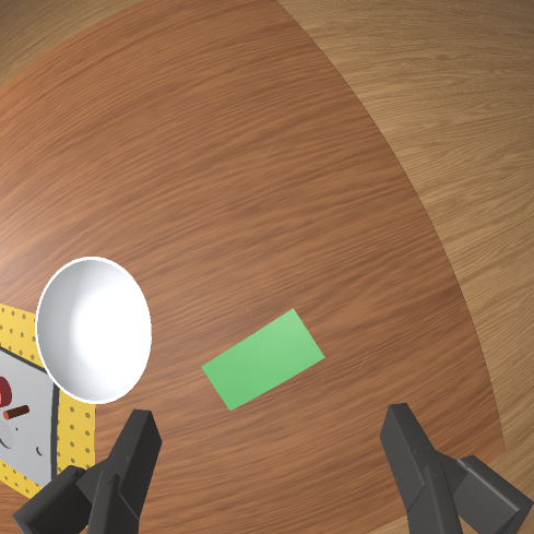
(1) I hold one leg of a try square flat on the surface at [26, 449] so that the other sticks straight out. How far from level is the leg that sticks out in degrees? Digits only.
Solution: 90
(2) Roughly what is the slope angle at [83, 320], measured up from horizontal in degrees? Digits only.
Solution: 0
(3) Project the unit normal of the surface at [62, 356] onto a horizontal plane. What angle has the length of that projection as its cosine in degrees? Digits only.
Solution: 43
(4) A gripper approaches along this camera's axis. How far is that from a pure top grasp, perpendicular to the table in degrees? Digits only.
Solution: 10
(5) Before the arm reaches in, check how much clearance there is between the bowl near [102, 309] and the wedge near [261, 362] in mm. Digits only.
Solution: 49
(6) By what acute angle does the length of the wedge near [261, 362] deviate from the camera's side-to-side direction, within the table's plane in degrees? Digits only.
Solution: 33
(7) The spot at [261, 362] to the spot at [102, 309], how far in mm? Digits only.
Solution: 162
